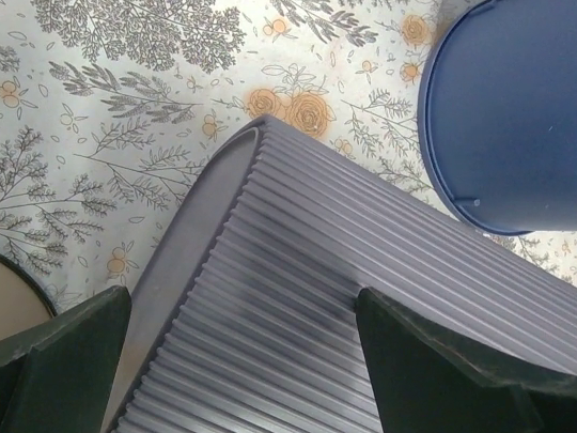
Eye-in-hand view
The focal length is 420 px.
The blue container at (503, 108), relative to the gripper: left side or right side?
right

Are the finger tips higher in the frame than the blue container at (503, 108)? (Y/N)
N

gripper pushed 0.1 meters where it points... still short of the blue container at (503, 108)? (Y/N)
Y

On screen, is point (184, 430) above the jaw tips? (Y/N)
N

